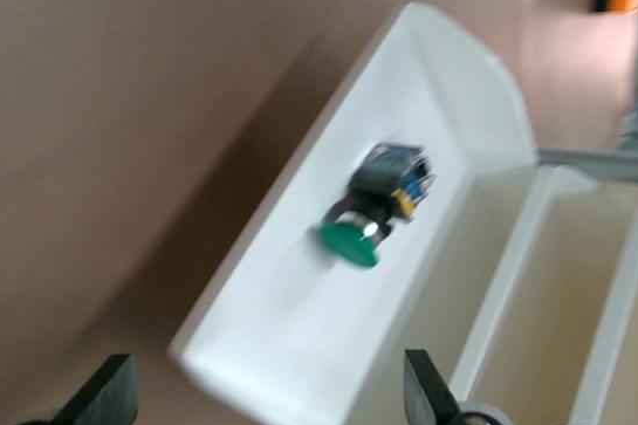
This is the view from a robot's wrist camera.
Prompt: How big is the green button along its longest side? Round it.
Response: 4 cm

